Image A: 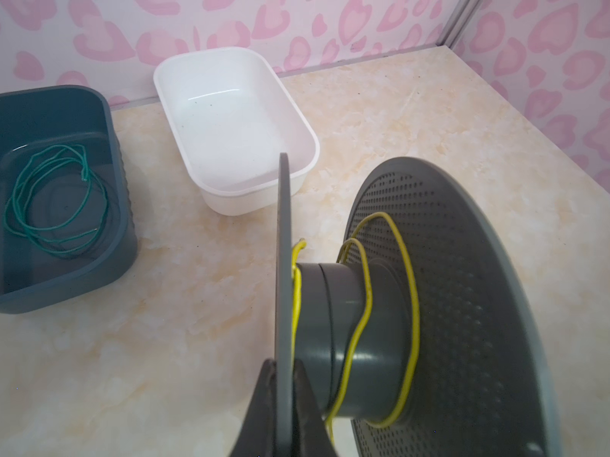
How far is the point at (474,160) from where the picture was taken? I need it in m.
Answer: 0.469
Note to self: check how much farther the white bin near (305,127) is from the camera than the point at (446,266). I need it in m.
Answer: 0.236
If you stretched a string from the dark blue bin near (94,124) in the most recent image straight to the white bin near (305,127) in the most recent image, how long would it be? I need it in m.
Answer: 0.287
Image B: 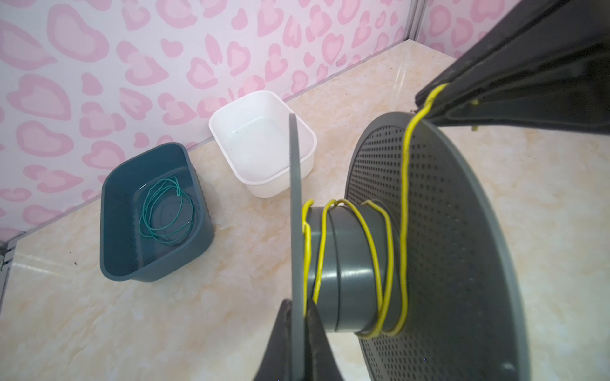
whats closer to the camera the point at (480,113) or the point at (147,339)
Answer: point at (480,113)
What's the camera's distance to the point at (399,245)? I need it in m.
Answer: 0.118
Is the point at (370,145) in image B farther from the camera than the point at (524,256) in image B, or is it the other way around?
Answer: point at (524,256) in image B
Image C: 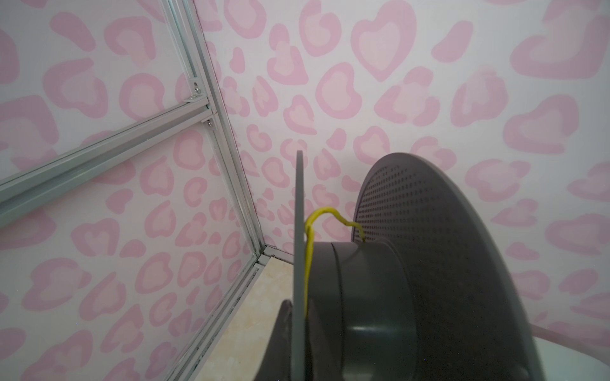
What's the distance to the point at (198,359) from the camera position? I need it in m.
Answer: 0.447
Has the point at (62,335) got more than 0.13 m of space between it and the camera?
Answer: yep
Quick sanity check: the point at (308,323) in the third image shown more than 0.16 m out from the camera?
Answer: nope
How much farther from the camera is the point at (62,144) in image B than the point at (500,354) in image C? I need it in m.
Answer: 0.355
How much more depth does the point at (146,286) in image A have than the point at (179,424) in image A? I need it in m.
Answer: 0.045
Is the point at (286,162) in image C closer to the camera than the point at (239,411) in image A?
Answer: nope
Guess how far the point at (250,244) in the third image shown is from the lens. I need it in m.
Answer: 0.624
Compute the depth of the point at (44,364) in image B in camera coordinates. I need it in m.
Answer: 0.316
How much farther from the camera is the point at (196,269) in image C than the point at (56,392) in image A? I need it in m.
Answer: 0.263
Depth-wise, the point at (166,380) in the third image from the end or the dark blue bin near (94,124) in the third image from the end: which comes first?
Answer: point at (166,380) in the third image from the end
